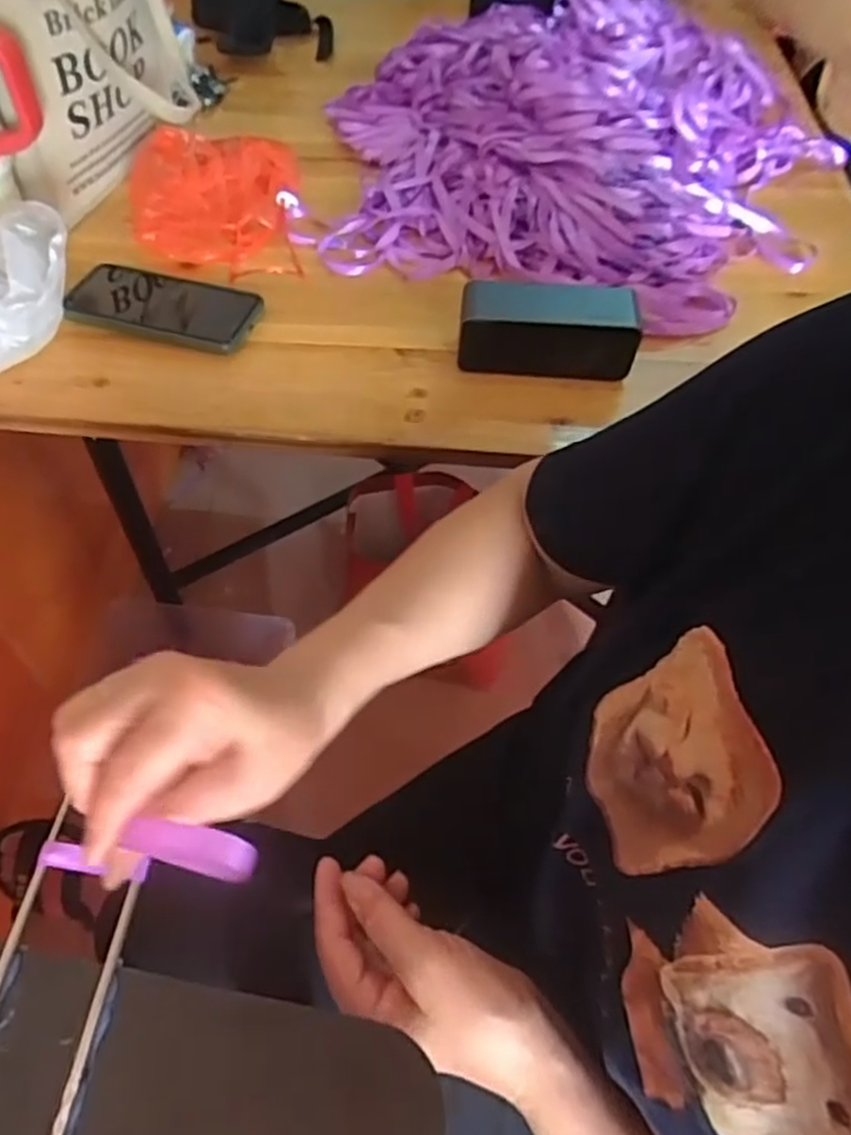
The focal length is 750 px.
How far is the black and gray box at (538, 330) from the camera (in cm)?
57.3
